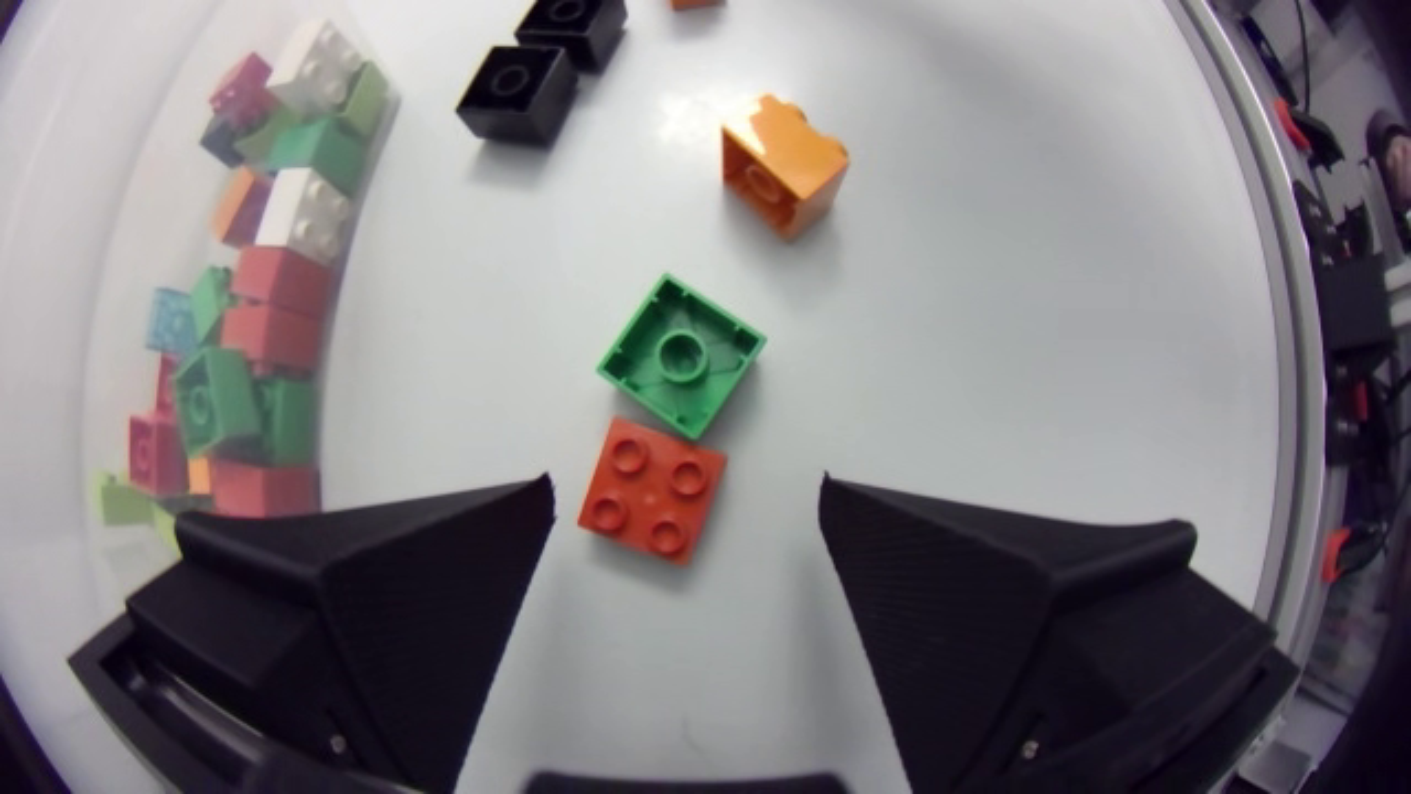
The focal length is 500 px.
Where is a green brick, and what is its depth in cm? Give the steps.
Pixel: (677, 360)
Edge pixels: (630, 320), (731, 391)
Span in the image = √((731 − 630)² + (391 − 320)²) = 123 px
True span ≈ 3.2 cm
Depth = focal length × true span / span in the image = 500 × 3.2 / 123 = 13.0 cm
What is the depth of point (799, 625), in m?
0.133
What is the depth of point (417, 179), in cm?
16.6
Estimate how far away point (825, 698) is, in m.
0.129
